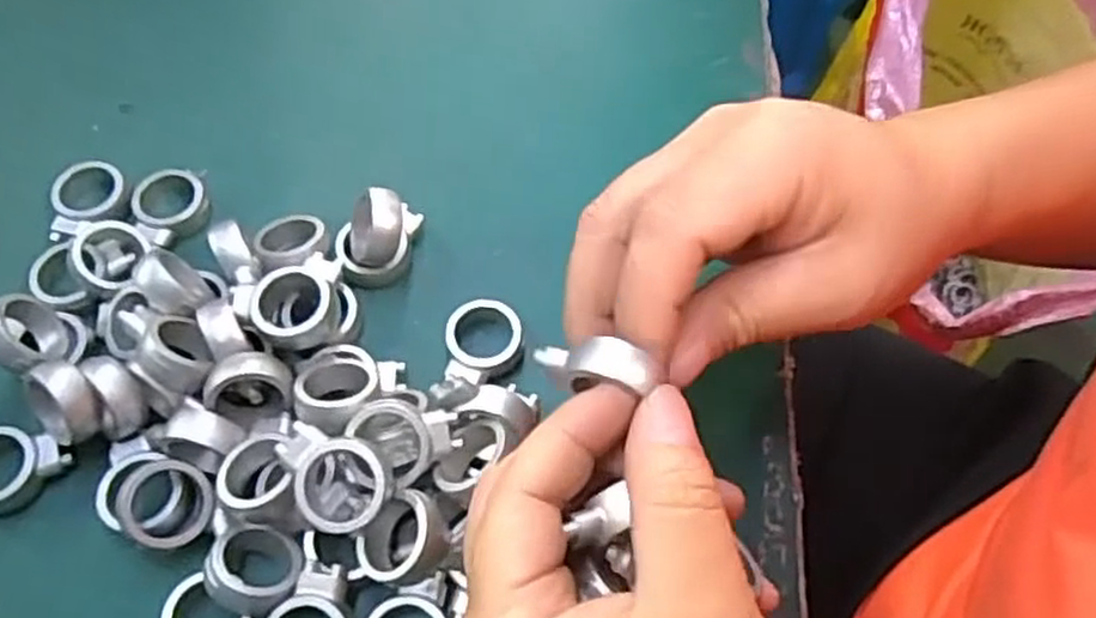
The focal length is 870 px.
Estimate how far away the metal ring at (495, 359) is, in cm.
29.5
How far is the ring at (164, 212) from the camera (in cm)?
32.0
